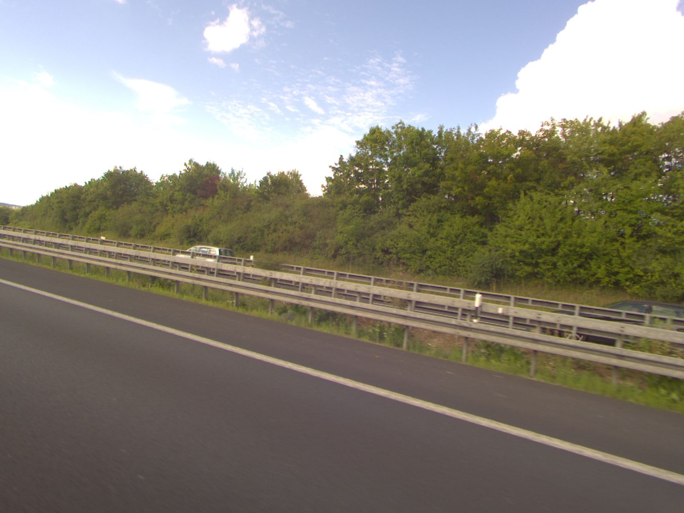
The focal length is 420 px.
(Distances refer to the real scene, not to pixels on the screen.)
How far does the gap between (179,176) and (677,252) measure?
2096 inches

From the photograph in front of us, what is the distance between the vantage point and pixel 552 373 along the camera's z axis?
877 cm

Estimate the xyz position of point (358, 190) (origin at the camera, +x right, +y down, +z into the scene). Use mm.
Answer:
(1452, -5886, 39562)

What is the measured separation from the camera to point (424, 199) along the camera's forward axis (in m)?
33.8

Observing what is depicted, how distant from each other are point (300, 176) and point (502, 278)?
31.2 meters

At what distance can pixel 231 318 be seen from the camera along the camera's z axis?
32.3 feet

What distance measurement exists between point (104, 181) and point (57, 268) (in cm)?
6479

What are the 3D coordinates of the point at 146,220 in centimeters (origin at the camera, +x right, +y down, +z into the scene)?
(-2648, -473, 5652)

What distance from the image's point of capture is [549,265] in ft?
89.4

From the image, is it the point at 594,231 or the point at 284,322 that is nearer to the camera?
the point at 284,322

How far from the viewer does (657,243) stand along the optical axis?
2590cm

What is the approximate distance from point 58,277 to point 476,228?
26015mm

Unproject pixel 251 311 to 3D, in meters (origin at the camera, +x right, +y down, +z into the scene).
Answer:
(-2.52, 1.47, 11.65)

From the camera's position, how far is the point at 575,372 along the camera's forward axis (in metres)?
9.23

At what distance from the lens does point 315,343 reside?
809 cm

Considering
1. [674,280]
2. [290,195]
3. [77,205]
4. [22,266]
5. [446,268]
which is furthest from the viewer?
[77,205]

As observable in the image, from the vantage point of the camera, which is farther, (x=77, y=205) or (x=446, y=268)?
(x=77, y=205)

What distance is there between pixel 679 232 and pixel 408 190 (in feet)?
59.0

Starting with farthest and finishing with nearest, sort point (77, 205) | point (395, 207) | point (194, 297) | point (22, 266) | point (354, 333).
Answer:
point (77, 205)
point (395, 207)
point (22, 266)
point (194, 297)
point (354, 333)

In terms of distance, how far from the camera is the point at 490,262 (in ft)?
92.8

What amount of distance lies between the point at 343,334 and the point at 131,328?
459 cm

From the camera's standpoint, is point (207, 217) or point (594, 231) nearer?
point (594, 231)

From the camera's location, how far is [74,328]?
259 inches
